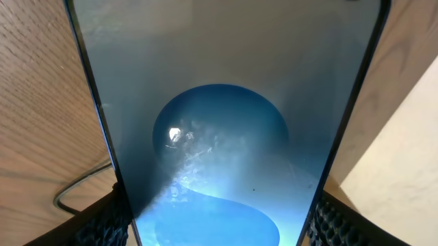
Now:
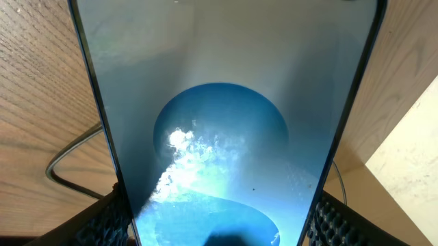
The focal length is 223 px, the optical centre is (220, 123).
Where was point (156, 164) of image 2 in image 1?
moved
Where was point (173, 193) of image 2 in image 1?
moved
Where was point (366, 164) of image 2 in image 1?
[341, 186]
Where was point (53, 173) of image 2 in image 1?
[60, 202]
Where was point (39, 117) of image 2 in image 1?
[60, 157]
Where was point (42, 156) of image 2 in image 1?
[53, 187]
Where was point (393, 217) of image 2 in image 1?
hidden
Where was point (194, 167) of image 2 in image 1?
moved
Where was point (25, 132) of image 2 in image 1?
[46, 168]
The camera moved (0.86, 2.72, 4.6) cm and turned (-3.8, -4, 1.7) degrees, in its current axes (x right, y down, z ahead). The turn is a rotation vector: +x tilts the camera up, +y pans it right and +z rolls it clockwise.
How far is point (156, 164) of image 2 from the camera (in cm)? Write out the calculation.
In image 1: it moved, so can't triangulate
Estimated depth: about 7.8 cm
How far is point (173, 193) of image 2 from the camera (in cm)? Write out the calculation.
In image 1: it moved, so can't triangulate
Estimated depth: about 8.6 cm
